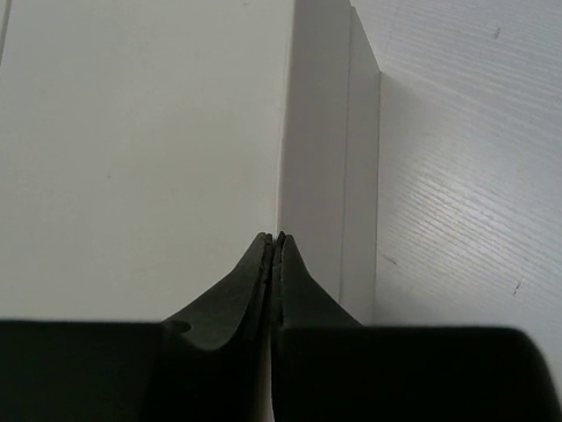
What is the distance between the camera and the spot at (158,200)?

16.3 centimetres.

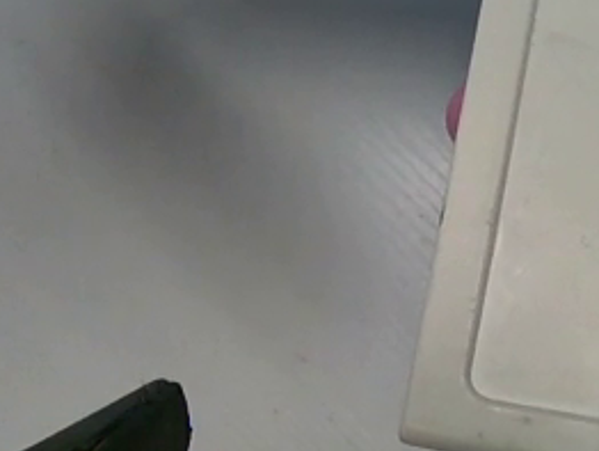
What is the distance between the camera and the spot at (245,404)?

32.8 centimetres.

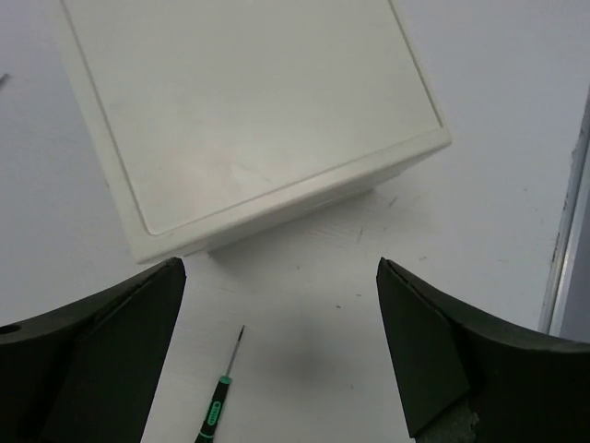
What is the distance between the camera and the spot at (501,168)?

34.8 centimetres.

